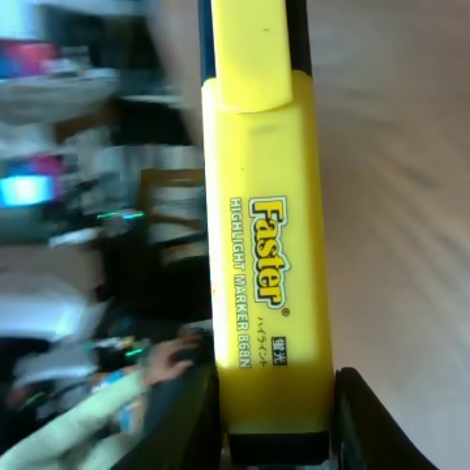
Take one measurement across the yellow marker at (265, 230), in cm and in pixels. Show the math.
Actual span ≈ 2.3 cm
Opposite edges: (209, 235), (321, 227)
Span in the image = √((321 − 209)² + (235 − 227)²) = 112 px
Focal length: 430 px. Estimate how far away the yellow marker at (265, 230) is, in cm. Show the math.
Distance = focal length × actual span / span in the image = 430 × 2.3 / 112 = 8.8 cm
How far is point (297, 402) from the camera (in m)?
0.083
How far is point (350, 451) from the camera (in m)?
0.068
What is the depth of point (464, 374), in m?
0.224
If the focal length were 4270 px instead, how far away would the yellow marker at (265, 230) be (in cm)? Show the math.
Distance = focal length × actual span / span in the image = 4270 × 2.3 / 112 = 87.7 cm
